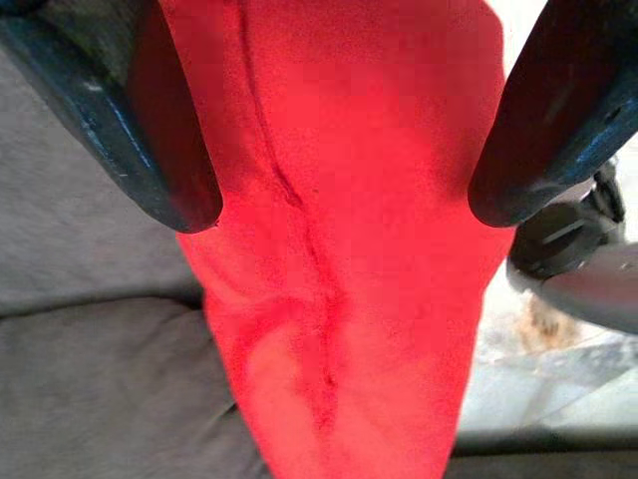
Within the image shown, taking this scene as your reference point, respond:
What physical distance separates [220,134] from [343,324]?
67mm

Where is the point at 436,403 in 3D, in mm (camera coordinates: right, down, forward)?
(46, 66, 158)

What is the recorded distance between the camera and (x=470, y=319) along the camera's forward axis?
0.461 ft

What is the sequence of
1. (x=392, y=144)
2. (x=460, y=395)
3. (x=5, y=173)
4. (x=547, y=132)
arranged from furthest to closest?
(x=5, y=173)
(x=460, y=395)
(x=392, y=144)
(x=547, y=132)

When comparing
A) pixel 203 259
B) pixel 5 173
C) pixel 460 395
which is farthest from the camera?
pixel 5 173

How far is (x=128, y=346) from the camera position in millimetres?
211

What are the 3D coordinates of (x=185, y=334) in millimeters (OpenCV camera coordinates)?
(-76, 54, 221)

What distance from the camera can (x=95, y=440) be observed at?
187 mm

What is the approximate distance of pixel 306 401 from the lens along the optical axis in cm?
16.3

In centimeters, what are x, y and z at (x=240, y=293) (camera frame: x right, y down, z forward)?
(-2.8, 1.9, 13.5)

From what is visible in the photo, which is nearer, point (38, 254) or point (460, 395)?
point (460, 395)

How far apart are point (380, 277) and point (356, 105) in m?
0.05

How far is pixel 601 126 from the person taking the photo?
60 millimetres

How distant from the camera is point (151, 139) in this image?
0.202ft

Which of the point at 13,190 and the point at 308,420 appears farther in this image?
the point at 13,190

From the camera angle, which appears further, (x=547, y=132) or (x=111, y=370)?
(x=111, y=370)

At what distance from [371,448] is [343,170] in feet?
0.43

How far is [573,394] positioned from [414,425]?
3.074 ft

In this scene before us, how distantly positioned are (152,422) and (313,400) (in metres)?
0.09

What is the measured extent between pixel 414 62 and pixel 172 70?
0.06 metres

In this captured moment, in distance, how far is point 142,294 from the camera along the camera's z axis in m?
0.24

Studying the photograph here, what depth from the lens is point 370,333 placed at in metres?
0.12

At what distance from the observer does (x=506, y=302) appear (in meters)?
0.79
